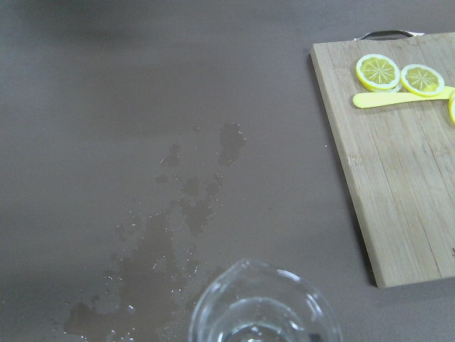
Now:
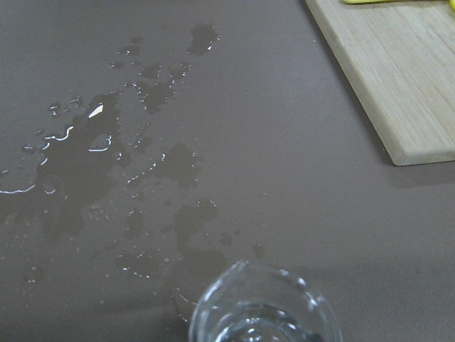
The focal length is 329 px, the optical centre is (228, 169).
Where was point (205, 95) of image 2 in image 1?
[236, 214]
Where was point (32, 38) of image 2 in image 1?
[84, 146]
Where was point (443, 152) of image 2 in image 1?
[413, 283]
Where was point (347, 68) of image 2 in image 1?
[351, 187]
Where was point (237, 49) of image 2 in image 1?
[260, 157]
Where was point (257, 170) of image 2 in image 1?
[278, 292]
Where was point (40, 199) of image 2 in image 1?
[127, 322]
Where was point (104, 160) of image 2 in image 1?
[166, 285]
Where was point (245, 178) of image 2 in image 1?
[269, 300]
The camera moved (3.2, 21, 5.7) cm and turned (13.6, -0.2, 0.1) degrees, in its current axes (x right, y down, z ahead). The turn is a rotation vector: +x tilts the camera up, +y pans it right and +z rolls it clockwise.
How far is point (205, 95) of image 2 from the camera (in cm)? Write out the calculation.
Same point in image 1: (236, 214)
Lens distortion: small
With the camera's turn undone = (236, 214) rotated by (-13.6, 0.2, -0.1) degrees = (238, 298)
Disparity in y = 298 − 95 = 203 px
Pixels from centre = 298 − 169 = 129 px
Depth = (focal length × move down − pixels from centre × move ahead) ÷ disparity = (329 × 21 − 129 × 5.7) ÷ 203 = (6909 − 735.3) ÷ 203 = 6173.7 ÷ 203 = 30.4 cm
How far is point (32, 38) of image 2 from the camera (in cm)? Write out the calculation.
Same point in image 1: (84, 146)
Lens distortion: small
With the camera's turn undone = (84, 146) rotated by (-13.6, 0.2, -0.1) degrees = (84, 225)
Disparity in y = 225 − 38 = 187 px
Pixels from centre = 225 − 169 = 56 px
Depth = (focal length × move down − pixels from centre × move ahead) ÷ disparity = (329 × 21 − 56 × 5.7) ÷ 187 = (6909 − 319.2) ÷ 187 = 6589.8 ÷ 187 = 35.2 cm
